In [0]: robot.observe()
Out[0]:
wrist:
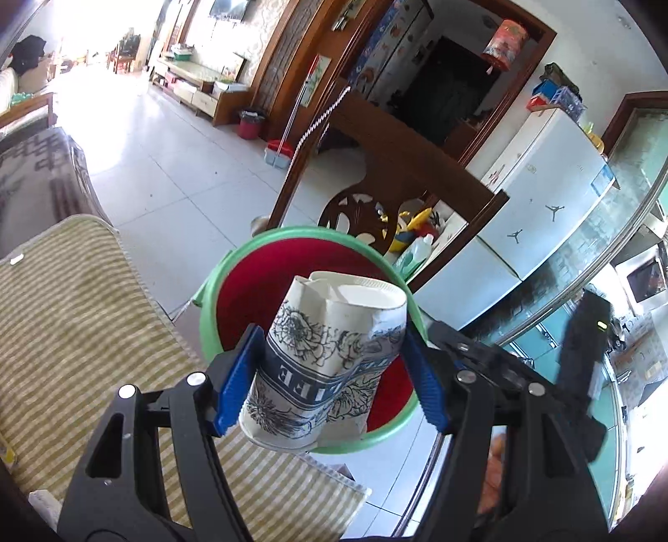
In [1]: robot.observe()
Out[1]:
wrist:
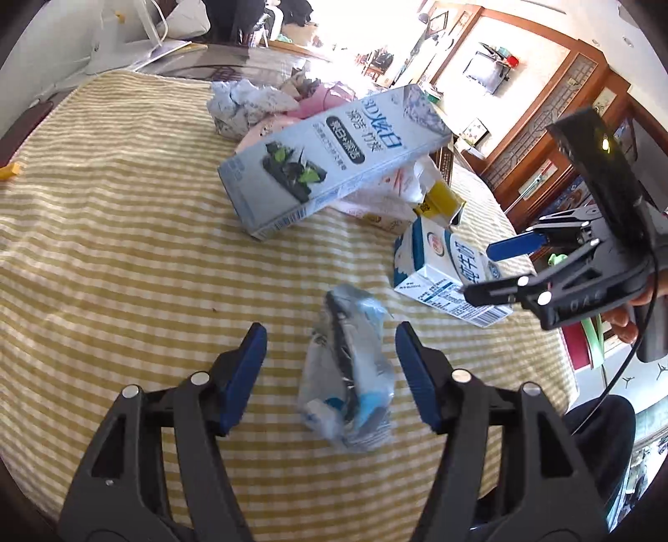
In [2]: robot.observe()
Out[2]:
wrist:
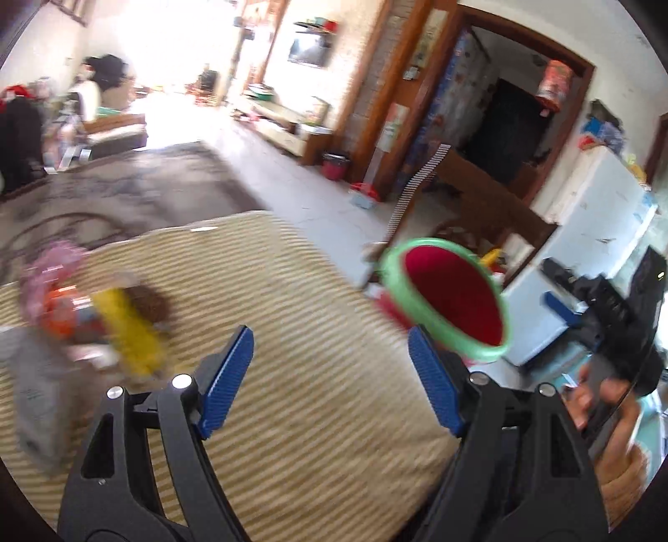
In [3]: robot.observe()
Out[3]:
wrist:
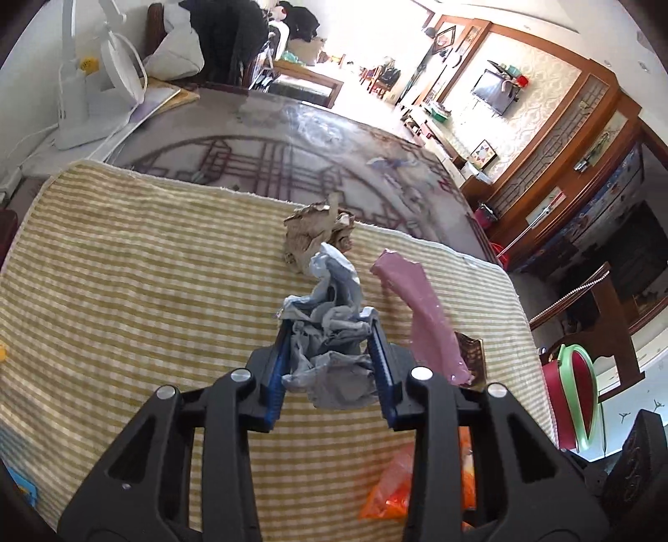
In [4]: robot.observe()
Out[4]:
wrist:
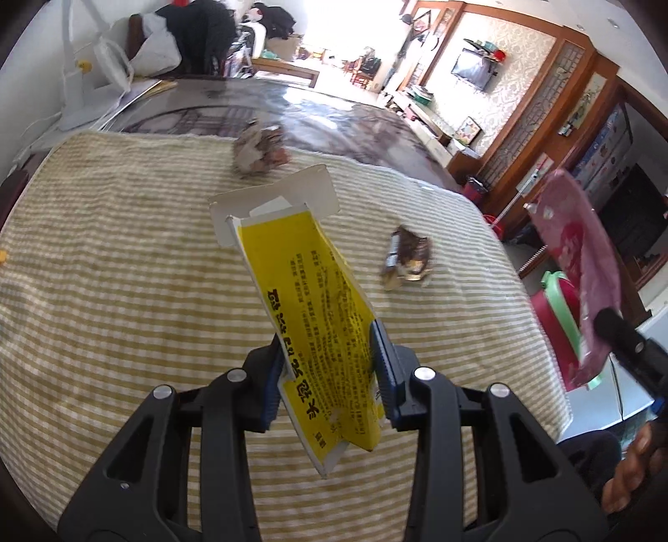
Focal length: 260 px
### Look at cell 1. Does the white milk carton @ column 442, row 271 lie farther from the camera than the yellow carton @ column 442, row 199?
no

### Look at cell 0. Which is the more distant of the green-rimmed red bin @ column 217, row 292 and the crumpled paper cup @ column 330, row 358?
the green-rimmed red bin

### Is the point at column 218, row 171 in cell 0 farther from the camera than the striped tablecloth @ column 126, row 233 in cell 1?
yes

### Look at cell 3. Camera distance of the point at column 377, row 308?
~10.1 inches

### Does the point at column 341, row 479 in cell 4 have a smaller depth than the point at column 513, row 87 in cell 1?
yes

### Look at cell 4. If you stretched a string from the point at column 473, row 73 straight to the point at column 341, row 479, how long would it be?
~143.4 inches

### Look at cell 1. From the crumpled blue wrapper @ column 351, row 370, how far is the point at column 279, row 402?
~1.7 inches

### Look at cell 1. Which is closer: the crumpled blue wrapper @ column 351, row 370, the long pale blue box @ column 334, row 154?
the crumpled blue wrapper

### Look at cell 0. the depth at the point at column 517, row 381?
~3.9 inches

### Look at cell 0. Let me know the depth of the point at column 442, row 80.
~109.0 inches

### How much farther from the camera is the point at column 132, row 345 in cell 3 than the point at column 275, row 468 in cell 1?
2.0 inches

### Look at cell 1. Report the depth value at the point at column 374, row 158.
~5.5 inches

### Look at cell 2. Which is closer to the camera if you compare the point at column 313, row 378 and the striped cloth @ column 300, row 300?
the point at column 313, row 378

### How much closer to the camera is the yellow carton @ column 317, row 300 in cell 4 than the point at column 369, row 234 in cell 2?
72.7 inches

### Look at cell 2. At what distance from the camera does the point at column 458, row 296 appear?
~18.5 inches

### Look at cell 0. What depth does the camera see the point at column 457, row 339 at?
~6.3 inches

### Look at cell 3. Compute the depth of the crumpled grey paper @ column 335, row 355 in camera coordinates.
~3.7 inches

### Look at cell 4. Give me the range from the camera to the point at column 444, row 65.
~105.3 inches

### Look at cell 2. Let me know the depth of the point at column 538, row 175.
~76.4 inches

